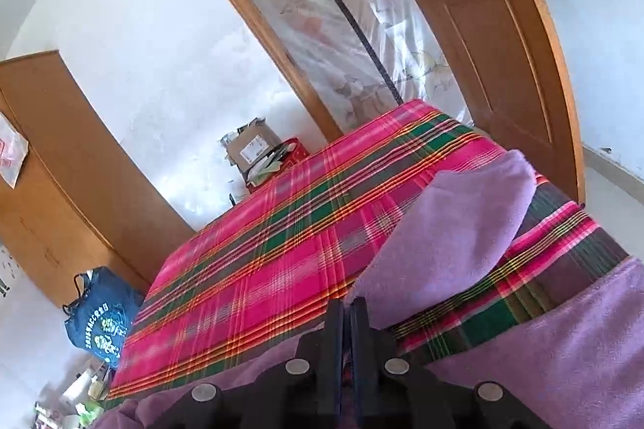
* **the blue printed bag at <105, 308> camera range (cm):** 70
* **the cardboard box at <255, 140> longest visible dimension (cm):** 23
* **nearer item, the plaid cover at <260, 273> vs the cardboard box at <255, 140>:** plaid cover
